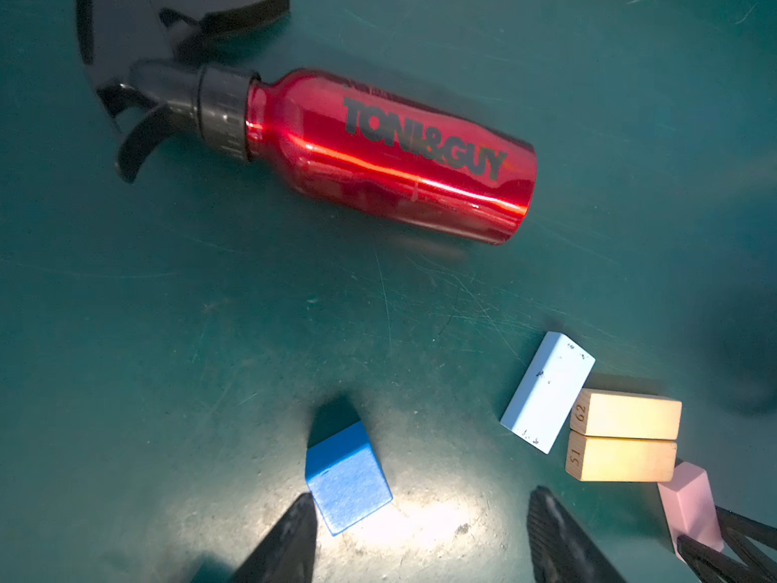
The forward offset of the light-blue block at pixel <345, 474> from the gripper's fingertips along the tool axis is 0.042 meters.
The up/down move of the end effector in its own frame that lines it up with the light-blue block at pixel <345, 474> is 0.040 meters down.
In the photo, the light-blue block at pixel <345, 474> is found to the left of the gripper.
